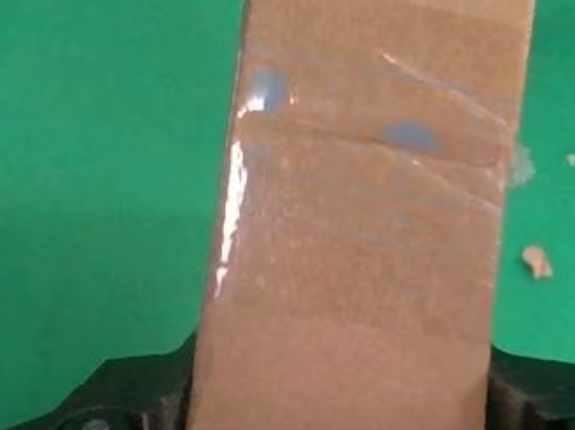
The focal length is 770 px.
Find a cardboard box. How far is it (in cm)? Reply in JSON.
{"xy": [343, 336], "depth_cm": 13.0}
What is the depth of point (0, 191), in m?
0.393
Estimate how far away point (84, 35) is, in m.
0.403
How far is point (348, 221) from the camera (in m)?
0.130
